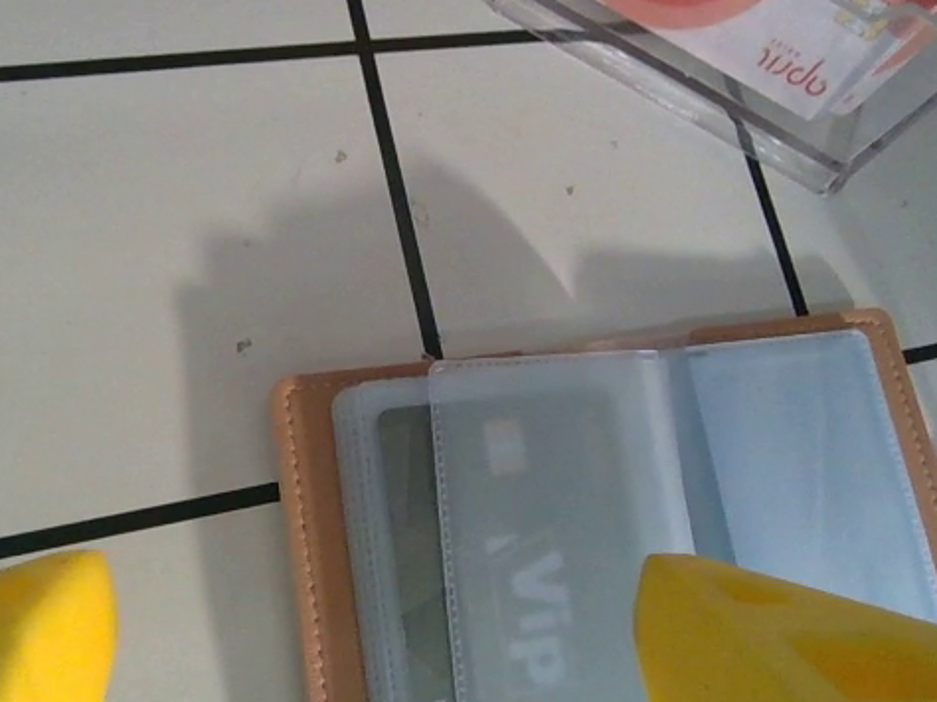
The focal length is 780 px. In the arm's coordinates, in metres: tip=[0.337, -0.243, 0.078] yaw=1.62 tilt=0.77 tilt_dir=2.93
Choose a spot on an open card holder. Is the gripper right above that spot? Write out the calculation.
Open card holder: at (307, 580)
Going straight down, the gripper lands at: (294, 568)
Offset right in the image ≈ 0.003 m
Offset up in the image ≈ -0.002 m
Image right, in the arm's axes = (cos(yaw), sin(yaw)) = (cos(1.62), sin(1.62)) = (-0.049, 0.999)
Image up, in the arm's axes = (-sin(yaw), cos(yaw)) = (-0.999, -0.049)
Move = offset right · image right + offset up · image up = 0.003 · (-0.049, 0.999) + (-0.002) · (-0.999, -0.049) = (0.002, 0.003) m
Goal = tip + move = (0.337, -0.243) + (0.002, 0.003) = (0.339, -0.240) m
Length of the move = √(0.002² + 0.003²) = 0.004 m
Lined up (within 0.02 m)? 0.004 < 0.02, so yes
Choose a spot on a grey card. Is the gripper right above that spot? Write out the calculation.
Grey card: at (524, 580)
Going straight down, the gripper lands at: (294, 568)
Offset right in the image ≈ 0.046 m
Offset up in the image ≈ -0.002 m
Image right, in the arm's axes = (cos(yaw), sin(yaw)) = (cos(1.62), sin(1.62)) = (-0.049, 0.999)
Image up, in the arm's axes = (-sin(yaw), cos(yaw)) = (-0.999, -0.049)
Move = offset right · image right + offset up · image up = 0.046 · (-0.049, 0.999) + (-0.002) · (-0.999, -0.049) = (0.000, 0.046) m
Goal = tip + move = (0.337, -0.243) + (0.000, 0.046) = (0.337, -0.197) m
Length of the move = √(0.000² + 0.046²) = 0.046 m
Lined up (within 0.02 m)? 0.046 ≥ 0.02, so no
